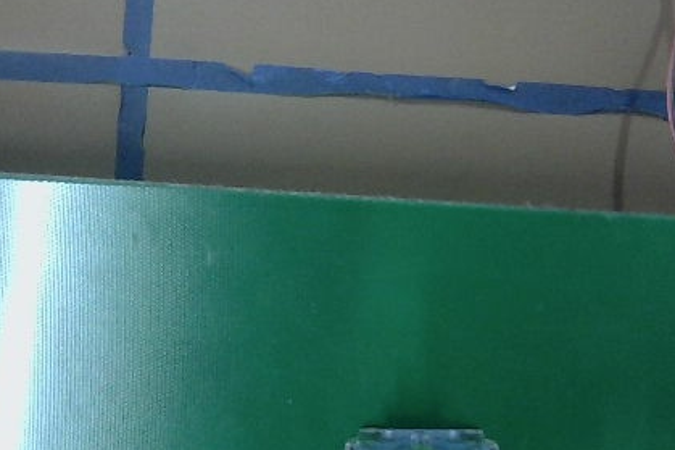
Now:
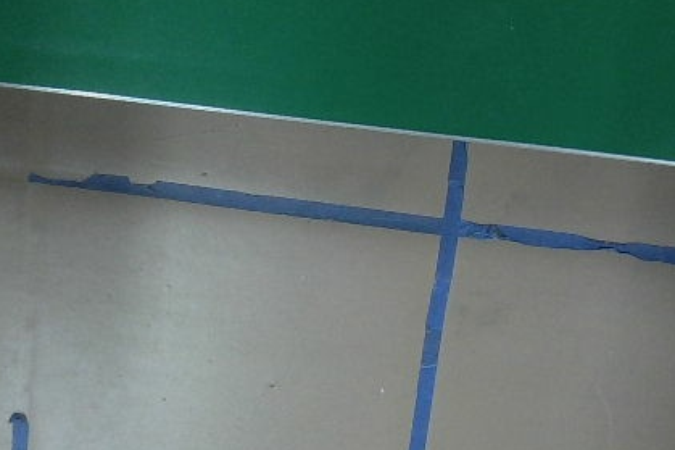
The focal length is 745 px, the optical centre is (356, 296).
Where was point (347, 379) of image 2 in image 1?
out of view
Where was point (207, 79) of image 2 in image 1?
out of view
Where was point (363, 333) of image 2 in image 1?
out of view
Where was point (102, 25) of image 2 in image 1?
out of view
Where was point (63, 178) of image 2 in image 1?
out of view
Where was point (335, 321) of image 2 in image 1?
out of view
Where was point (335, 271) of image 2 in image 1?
out of view
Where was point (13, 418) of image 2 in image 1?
out of view
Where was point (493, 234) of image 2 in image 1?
out of view
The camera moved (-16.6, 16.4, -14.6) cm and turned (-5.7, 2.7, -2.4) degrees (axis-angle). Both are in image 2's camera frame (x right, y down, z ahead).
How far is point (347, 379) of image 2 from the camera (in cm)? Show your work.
In image 1: out of view, so can't triangulate
Depth by eye ≈ 45.0 cm
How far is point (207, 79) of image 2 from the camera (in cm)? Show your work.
In image 1: out of view, so can't triangulate
Depth by eye ≈ 35.3 cm
